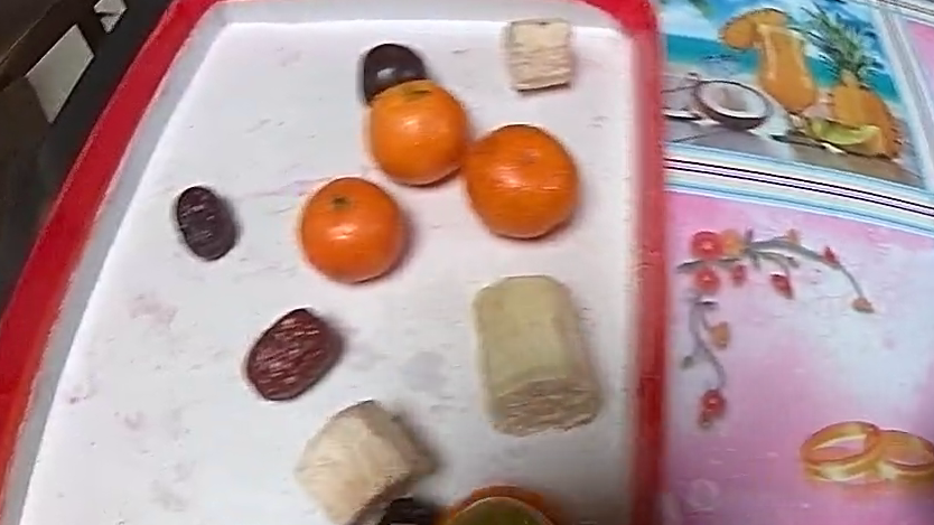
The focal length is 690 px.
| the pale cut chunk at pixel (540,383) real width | 0.029 m |
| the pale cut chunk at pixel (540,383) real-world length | 0.043 m |
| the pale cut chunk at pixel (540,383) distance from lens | 0.179 m |
